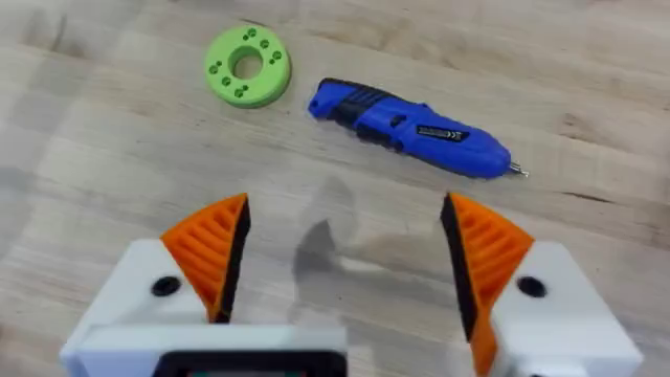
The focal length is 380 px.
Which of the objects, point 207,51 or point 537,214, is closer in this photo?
point 537,214

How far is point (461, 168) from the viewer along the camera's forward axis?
14.62 inches

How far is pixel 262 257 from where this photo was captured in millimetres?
397

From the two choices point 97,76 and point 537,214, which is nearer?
point 537,214

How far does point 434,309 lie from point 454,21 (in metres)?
0.315

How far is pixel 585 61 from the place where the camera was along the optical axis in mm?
422

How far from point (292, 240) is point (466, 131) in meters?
0.204

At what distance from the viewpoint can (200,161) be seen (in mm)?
413

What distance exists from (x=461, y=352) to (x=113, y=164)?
412mm

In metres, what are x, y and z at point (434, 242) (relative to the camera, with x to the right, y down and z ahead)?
(0.098, 0.062, 0.395)

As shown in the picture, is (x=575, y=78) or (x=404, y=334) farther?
(x=575, y=78)

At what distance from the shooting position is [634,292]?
0.384 meters

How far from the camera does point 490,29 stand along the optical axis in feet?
1.409

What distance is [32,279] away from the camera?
0.399 metres

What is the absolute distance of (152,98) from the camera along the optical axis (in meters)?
0.424

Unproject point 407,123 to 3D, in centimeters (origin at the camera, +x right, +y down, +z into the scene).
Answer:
(6.6, -5.7, 36.8)

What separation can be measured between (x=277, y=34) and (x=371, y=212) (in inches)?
8.91

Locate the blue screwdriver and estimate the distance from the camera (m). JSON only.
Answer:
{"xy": [412, 115], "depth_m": 0.368}
